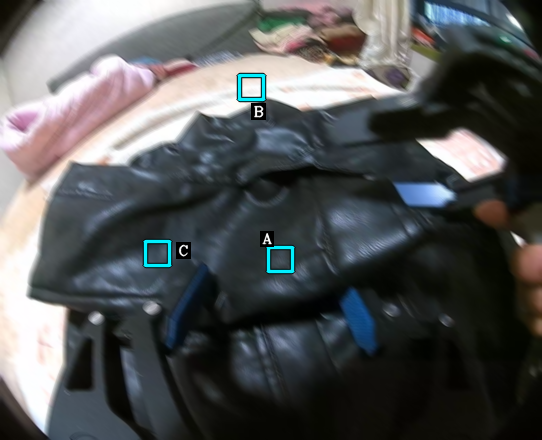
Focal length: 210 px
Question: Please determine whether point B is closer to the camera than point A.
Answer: No.

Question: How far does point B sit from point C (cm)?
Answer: 50.6

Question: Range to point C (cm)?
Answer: 13.7

